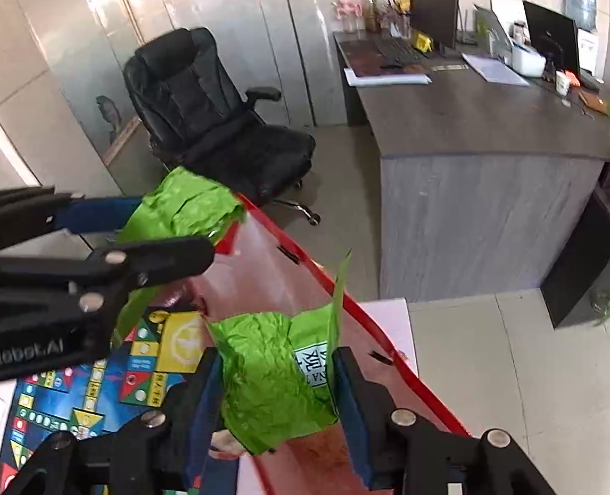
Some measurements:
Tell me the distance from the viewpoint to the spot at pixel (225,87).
Roughly 155 cm from the viewpoint.
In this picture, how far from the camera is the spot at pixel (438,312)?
Estimated at 127 cm.
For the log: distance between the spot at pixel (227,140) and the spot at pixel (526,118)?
approx 136 cm
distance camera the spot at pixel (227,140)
I'd estimate 160 cm.
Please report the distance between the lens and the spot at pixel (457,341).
Its depth is about 117 cm.
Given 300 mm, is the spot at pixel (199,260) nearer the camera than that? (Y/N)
Y
